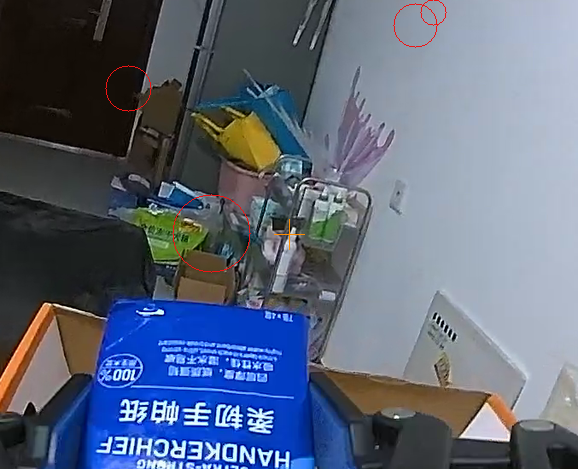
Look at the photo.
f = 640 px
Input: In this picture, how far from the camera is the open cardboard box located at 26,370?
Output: 0.32m
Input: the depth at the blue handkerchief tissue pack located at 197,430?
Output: 0.13m
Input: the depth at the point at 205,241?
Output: 2.61m
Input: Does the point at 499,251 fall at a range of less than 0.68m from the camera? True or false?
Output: false
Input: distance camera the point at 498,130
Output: 1.40m
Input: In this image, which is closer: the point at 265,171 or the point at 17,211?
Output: the point at 17,211
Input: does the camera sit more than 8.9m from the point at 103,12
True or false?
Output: false
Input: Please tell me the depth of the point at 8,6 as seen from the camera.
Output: 3.99m
